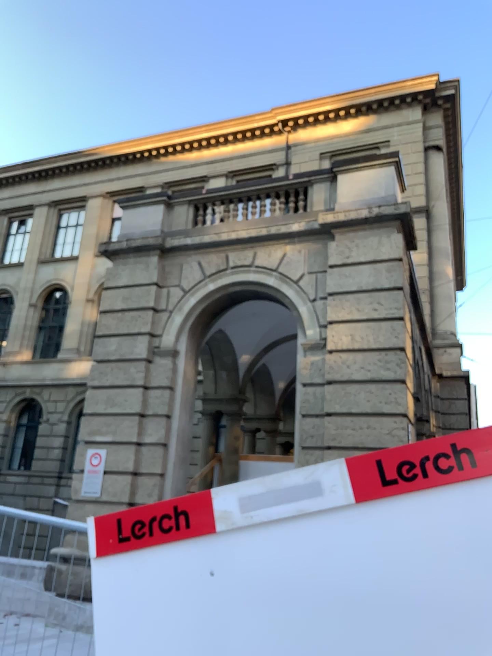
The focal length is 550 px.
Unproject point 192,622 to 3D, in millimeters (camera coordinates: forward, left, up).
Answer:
(1880, 180, -1029)

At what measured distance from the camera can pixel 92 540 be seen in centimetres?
207

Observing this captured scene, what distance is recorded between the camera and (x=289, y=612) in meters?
1.79

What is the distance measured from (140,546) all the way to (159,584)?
145 millimetres

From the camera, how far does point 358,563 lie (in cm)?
177

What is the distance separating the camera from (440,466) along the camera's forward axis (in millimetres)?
1757

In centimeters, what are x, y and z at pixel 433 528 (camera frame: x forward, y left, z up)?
(172, -59, -65)

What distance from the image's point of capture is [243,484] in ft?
6.47

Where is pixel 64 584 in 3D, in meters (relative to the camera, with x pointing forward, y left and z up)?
(2.41, 0.79, -1.15)

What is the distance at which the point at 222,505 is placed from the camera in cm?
196

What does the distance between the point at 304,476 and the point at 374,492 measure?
0.77 feet

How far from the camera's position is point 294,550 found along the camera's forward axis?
1.85m

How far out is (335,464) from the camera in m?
1.88

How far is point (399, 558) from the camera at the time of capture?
1729mm
